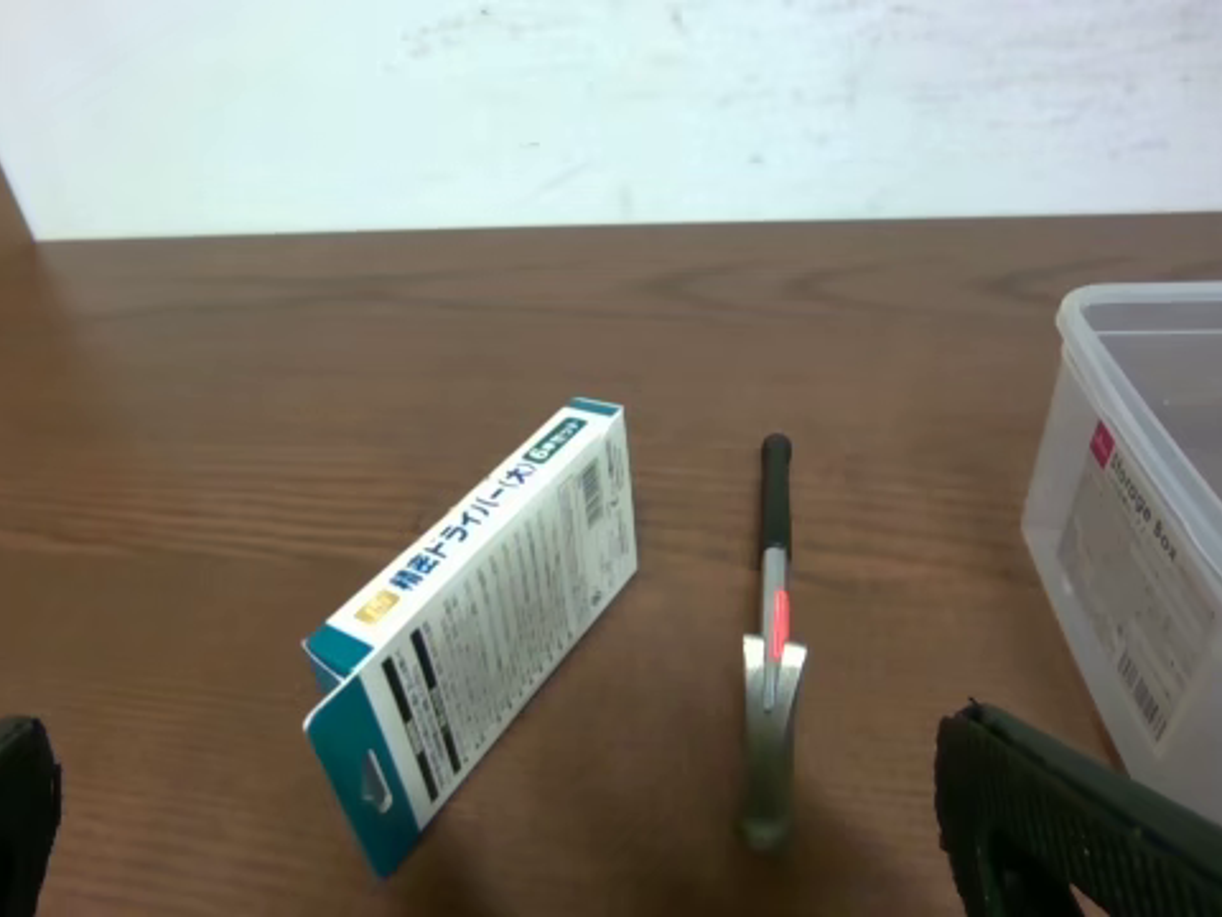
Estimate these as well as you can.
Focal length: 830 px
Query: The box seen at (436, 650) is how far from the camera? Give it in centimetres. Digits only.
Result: 23.0
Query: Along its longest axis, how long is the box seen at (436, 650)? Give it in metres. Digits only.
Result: 0.144
